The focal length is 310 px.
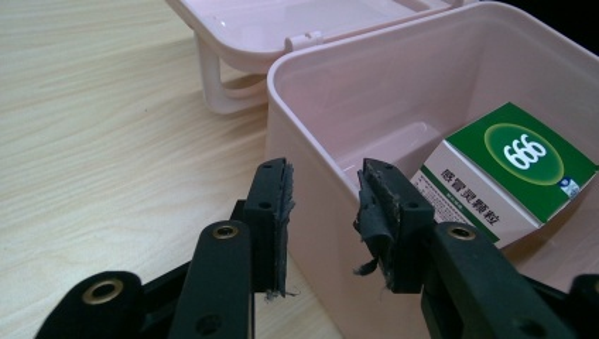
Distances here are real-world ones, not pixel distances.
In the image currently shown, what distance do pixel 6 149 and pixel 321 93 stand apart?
0.253 metres

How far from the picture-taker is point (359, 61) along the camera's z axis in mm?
190

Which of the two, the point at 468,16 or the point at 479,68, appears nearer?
the point at 468,16

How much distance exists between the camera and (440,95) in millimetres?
289

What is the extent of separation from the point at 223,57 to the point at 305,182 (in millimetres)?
93

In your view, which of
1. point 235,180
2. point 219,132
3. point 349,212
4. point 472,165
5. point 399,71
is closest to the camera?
point 349,212

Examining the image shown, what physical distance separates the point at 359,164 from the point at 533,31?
163 millimetres

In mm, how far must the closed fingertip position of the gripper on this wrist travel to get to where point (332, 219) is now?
35

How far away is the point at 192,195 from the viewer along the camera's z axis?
24.3 centimetres

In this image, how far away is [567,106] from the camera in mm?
224

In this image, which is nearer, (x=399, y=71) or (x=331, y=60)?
(x=331, y=60)

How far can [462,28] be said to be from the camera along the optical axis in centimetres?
23.4

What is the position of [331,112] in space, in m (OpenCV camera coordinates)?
(0.022, -0.040, 0.215)

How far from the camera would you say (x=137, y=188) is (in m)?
0.240

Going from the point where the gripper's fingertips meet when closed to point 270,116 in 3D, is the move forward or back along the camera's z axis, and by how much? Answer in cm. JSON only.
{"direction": "forward", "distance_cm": 4.4}

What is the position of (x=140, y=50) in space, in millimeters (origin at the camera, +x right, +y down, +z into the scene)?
(-172, -129, 329)

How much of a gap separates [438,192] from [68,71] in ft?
1.166

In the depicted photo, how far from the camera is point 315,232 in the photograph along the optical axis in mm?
169

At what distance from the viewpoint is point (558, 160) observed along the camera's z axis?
0.692 feet

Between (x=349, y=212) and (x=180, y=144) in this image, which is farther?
(x=180, y=144)

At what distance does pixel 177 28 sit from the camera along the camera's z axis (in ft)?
1.176

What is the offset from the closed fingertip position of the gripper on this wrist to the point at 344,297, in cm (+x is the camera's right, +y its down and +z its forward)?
(1.6, 6.6, 6.3)

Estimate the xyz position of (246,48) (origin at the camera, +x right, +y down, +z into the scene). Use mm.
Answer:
(-30, -69, 173)

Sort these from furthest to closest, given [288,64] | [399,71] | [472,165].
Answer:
1. [399,71]
2. [472,165]
3. [288,64]

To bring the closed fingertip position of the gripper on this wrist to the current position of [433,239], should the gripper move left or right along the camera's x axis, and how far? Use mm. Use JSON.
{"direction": "right", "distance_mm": 22}

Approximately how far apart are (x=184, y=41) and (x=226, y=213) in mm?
223

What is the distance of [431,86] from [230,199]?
20.3cm
